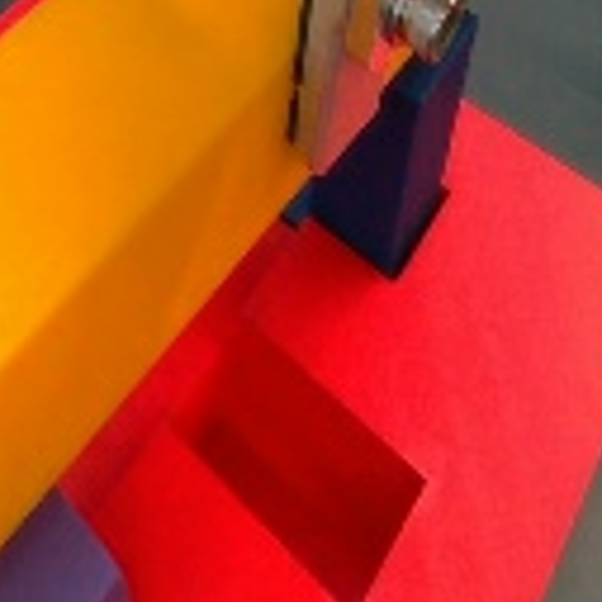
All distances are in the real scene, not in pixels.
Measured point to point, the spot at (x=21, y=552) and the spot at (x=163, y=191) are 6 cm apart.
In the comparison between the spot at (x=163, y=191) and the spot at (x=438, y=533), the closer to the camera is the spot at (x=163, y=191).
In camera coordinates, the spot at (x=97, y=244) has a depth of 10 cm.
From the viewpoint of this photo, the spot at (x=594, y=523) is 26 cm away.
